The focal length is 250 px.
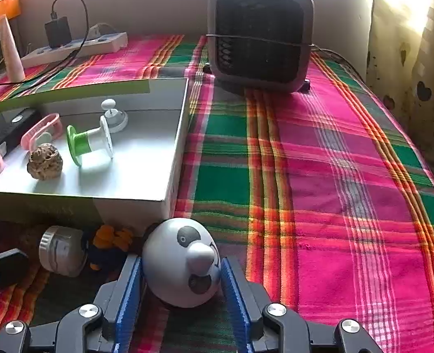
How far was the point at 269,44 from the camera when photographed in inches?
9.50

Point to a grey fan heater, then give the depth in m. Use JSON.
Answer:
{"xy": [259, 32], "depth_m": 0.236}

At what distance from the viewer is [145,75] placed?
31.3 cm

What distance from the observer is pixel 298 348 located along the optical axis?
5.9 centimetres

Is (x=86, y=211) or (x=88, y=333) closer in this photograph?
(x=88, y=333)

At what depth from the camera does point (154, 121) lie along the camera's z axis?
22.4cm

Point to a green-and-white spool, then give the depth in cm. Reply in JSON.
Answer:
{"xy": [90, 139], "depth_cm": 16.9}

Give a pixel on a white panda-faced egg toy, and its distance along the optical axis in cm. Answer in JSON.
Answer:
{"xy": [181, 261], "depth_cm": 10.3}

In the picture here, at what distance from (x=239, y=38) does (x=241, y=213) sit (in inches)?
7.64

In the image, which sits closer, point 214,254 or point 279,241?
point 214,254

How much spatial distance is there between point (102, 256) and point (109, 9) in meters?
0.61

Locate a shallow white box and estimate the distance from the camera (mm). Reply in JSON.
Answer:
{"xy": [176, 152], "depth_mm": 148}

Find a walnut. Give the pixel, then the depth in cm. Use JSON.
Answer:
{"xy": [44, 162], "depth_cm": 15.2}

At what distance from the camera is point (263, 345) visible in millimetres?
66

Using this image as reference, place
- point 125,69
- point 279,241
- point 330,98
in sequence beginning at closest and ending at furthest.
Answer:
point 279,241 < point 330,98 < point 125,69

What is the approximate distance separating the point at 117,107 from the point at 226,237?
0.17 metres

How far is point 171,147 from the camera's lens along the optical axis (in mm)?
200

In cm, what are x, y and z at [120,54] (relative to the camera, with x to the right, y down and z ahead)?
(-16.5, -22.4, 39.7)

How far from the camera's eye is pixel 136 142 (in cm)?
20.2

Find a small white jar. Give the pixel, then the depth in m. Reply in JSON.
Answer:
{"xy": [61, 251], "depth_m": 0.105}

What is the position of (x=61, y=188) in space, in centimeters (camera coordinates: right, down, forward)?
(-11.6, 0.7, 16.3)

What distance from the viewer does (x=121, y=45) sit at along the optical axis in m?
0.43

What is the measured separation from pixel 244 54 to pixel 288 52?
0.05 meters
